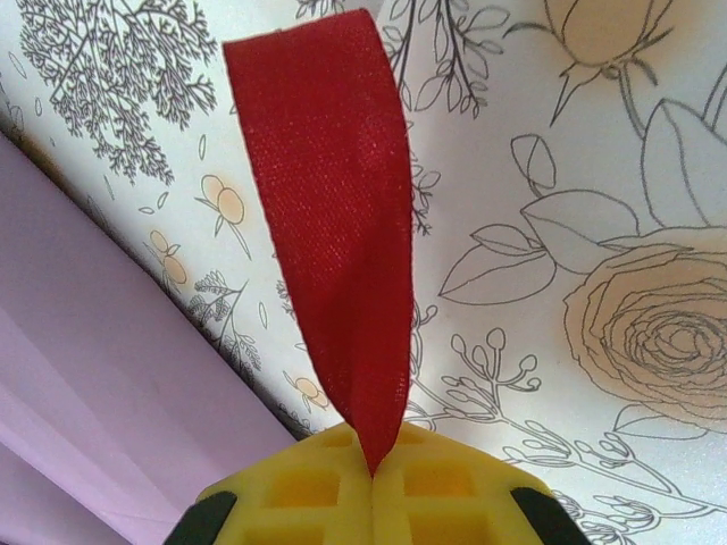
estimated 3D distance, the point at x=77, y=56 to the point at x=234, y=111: 54 millimetres
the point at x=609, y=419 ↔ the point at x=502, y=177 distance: 57 millimetres
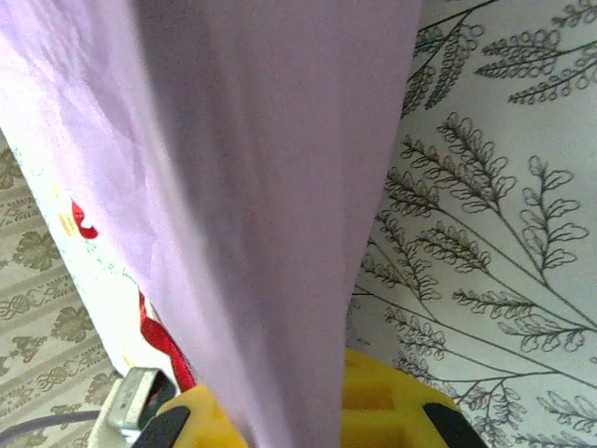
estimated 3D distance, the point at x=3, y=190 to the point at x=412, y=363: 676 millimetres
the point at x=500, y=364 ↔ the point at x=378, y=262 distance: 39 millimetres
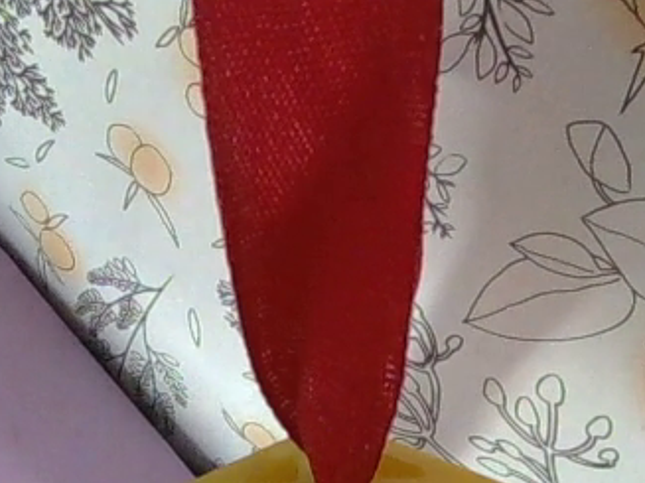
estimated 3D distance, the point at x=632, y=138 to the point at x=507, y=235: 22 millimetres
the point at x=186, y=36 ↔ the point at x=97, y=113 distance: 30 millimetres
